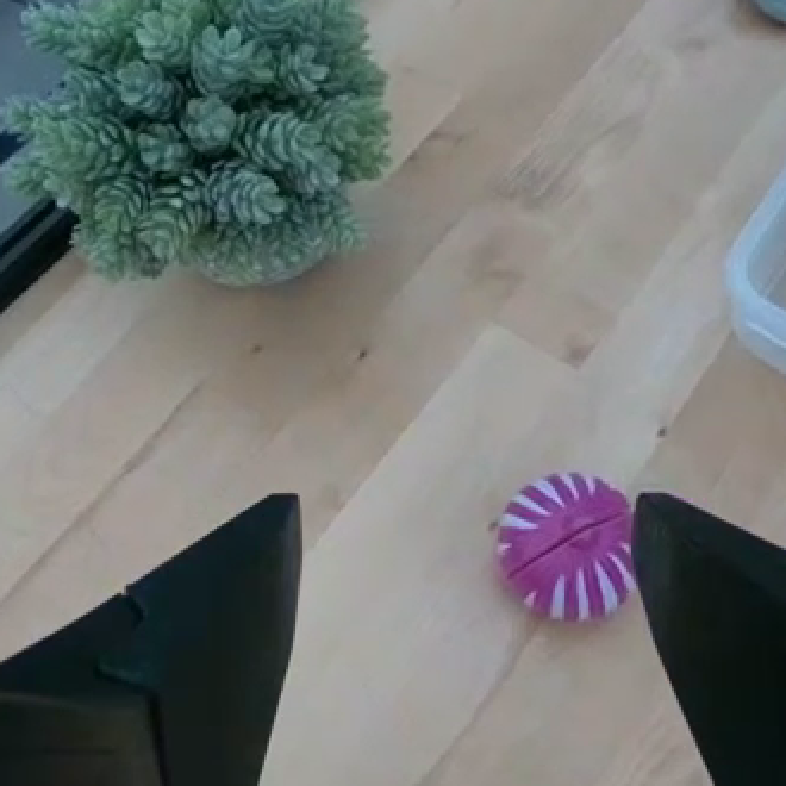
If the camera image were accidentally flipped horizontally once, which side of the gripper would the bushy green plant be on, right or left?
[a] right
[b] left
a
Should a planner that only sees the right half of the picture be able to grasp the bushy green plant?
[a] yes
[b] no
b
